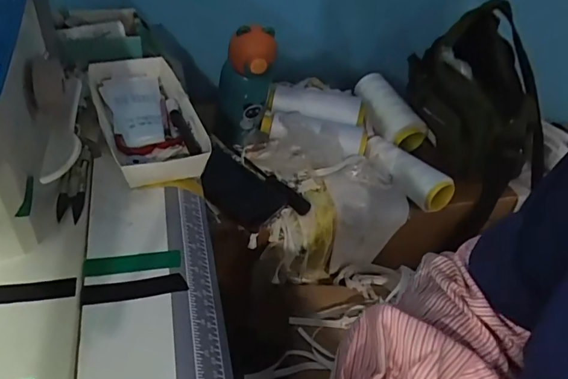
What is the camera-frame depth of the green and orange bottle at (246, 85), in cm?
73.6
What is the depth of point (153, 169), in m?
0.472
